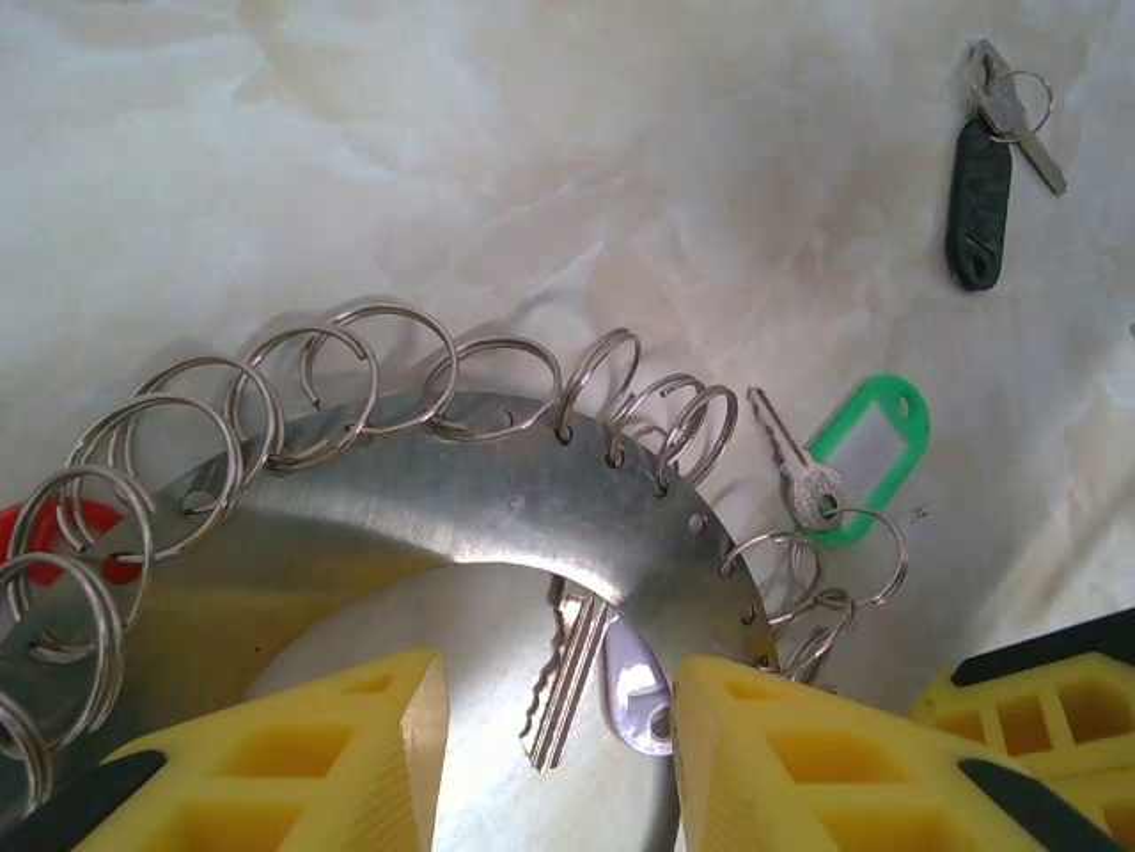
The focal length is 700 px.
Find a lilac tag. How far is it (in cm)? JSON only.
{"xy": [635, 689], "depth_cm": 13.1}
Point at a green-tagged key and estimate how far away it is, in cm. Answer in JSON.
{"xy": [864, 435], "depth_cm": 16.3}
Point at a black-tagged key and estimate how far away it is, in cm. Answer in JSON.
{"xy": [979, 178], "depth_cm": 18.4}
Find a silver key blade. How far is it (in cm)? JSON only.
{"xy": [568, 684], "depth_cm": 12.6}
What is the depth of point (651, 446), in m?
0.136
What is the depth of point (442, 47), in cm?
12.0
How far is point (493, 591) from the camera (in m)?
0.120
